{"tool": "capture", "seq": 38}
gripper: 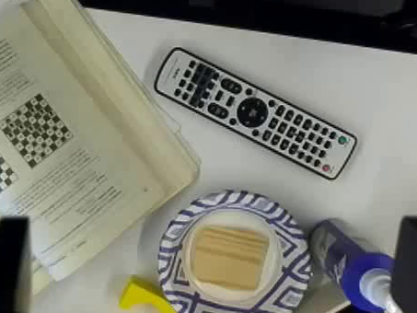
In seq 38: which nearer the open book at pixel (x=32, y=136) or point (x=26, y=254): point (x=26, y=254)
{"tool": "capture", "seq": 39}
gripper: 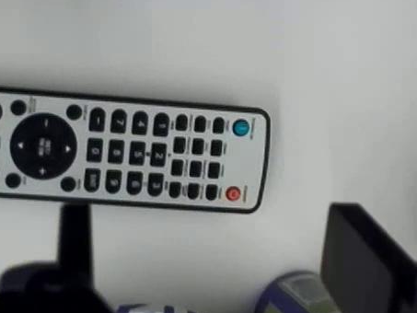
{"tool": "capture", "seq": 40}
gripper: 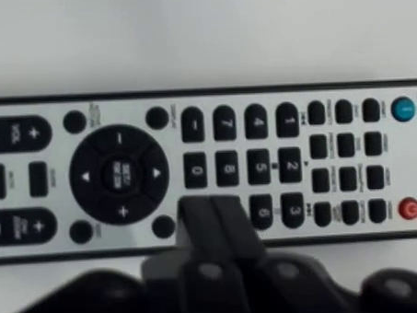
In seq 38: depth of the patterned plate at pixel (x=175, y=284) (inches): 26
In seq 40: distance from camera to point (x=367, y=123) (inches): 9
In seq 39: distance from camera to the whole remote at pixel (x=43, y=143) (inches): 12
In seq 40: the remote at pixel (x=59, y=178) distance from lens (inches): 8
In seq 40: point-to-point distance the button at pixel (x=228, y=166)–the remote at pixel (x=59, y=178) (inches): 2
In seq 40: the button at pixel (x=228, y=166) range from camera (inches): 8
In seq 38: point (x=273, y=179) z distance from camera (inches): 29
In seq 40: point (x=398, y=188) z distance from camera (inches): 9
